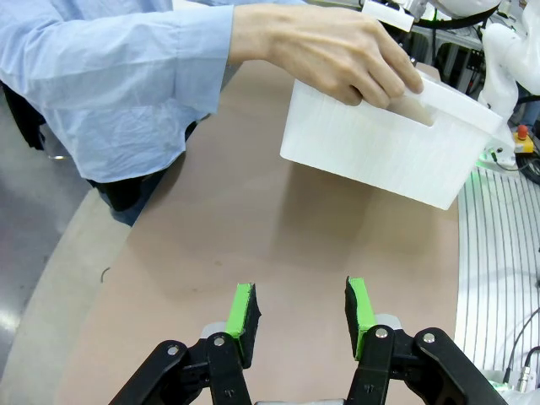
What's the distance from my viewpoint to pixel <311, 210>? Reply in plain English. From the look of it, pixel <311, 210> is 0.555 metres from the camera.
Which one is closer up, pixel <93, 213> or pixel <169, 240>? Reply in plain English. From the camera's viewpoint, the closer of pixel <93, 213> and pixel <169, 240> is pixel <169, 240>.
Judging from the image, how far is pixel <229, 278> from pixel <311, 210>? Reply in plain English. The distance from pixel <229, 278> to pixel <311, 210> is 0.193 metres.
Work out how far pixel <310, 21> is from the camera's viewpoint. Reply in plain English. From the look of it, pixel <310, 21> is 0.228 metres from the camera.
Camera distance of pixel <384, 212>? Reply in plain English. The camera is separated from pixel <384, 212> by 0.549 metres.
Report the depth value at pixel <229, 278>. Reply in plain English. Along the camera's viewing axis, pixel <229, 278> is 0.487 metres out.
What depth does the camera see pixel <216, 304> at? Reply in plain English. The range from the camera to pixel <216, 304> is 0.463 metres.
